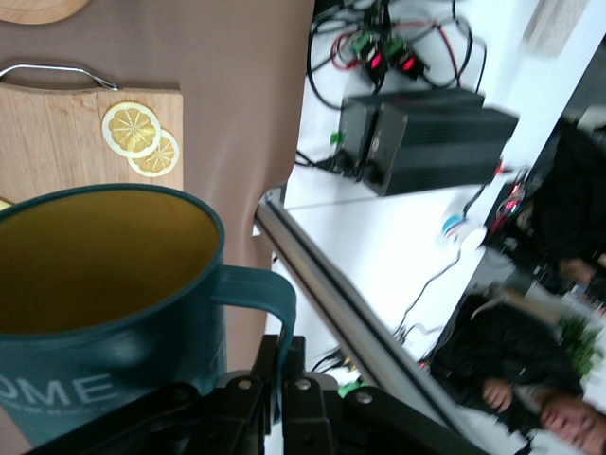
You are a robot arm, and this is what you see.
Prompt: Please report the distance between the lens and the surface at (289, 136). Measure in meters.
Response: ~0.51 m

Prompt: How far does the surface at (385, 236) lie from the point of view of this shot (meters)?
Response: ~0.77 m

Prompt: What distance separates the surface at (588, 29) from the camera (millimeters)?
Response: ~717 mm

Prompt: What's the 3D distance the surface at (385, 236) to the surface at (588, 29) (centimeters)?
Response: ~56 cm

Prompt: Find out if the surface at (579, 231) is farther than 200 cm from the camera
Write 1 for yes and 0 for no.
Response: 0

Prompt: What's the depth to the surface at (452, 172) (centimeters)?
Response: ~56 cm

